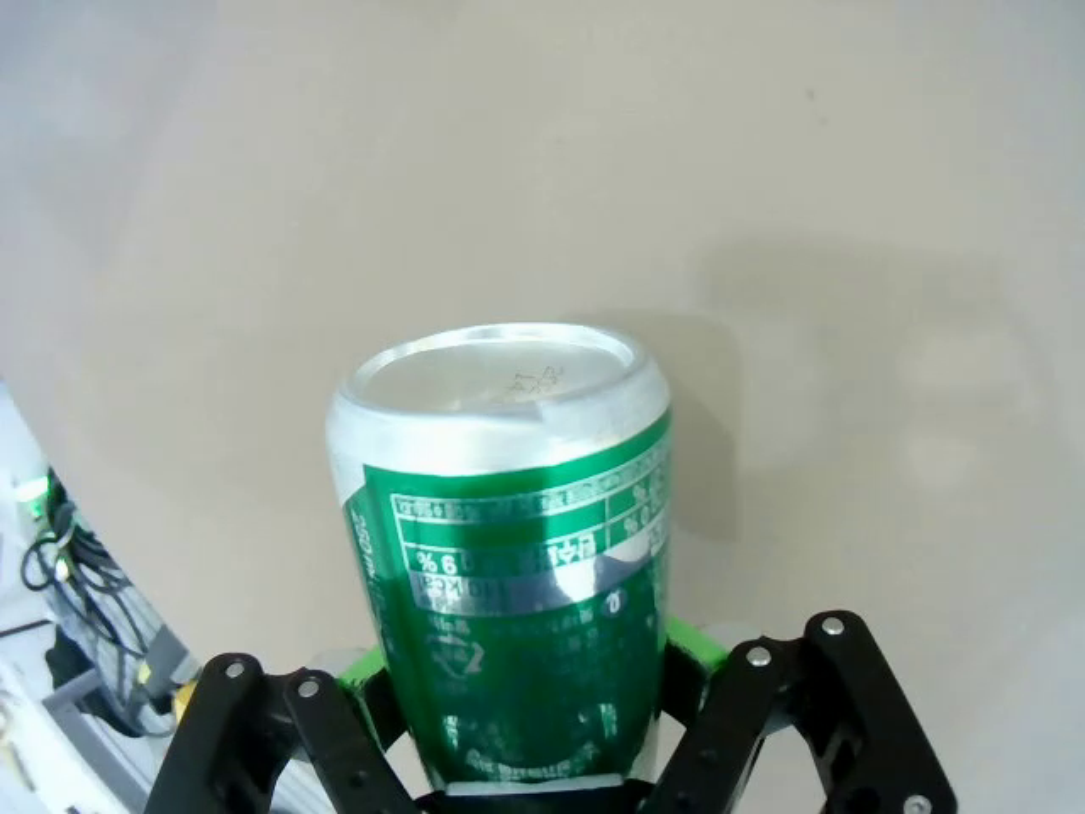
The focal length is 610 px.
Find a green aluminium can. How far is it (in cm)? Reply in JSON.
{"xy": [499, 453], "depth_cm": 7.4}
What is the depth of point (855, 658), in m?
0.09
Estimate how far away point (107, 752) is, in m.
0.57
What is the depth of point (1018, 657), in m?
0.14
